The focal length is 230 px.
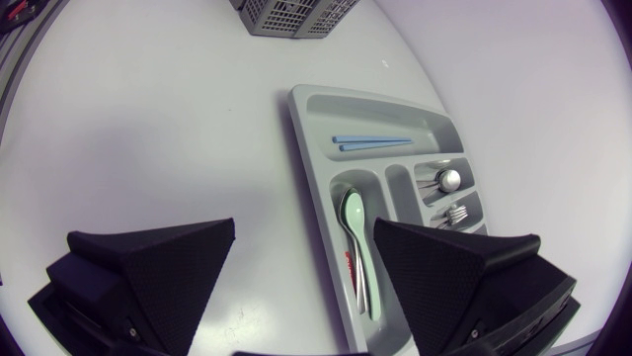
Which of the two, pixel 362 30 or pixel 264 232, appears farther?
pixel 362 30

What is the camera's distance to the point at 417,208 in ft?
0.729

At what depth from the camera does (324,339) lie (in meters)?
0.159

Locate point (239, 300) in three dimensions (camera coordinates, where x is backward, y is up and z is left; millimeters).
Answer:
(-142, -100, 50)

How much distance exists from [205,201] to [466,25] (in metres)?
0.772

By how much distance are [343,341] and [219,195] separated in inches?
7.03

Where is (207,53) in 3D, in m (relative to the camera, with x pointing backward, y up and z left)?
(-0.204, 0.122, 0.107)

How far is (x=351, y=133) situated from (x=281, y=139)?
0.316 feet

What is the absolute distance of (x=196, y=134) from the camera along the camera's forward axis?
0.171 m

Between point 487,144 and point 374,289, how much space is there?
0.545 meters

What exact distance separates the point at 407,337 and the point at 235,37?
0.389 meters

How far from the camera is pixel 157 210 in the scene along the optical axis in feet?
0.443

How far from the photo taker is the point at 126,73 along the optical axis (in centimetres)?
14.8

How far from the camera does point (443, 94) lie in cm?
56.6

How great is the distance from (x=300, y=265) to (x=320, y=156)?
0.094 metres

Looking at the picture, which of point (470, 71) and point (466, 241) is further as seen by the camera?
point (470, 71)

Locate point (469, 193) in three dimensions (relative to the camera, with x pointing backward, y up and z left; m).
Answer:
(-0.317, -0.047, -0.285)

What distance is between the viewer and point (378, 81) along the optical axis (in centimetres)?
37.4

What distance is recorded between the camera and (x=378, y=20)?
0.574 meters

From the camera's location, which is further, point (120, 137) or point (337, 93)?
point (337, 93)

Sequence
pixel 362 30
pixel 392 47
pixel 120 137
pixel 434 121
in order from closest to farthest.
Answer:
pixel 120 137, pixel 434 121, pixel 362 30, pixel 392 47

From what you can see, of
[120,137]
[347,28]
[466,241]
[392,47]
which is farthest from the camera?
[392,47]

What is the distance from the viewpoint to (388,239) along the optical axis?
0.292 feet
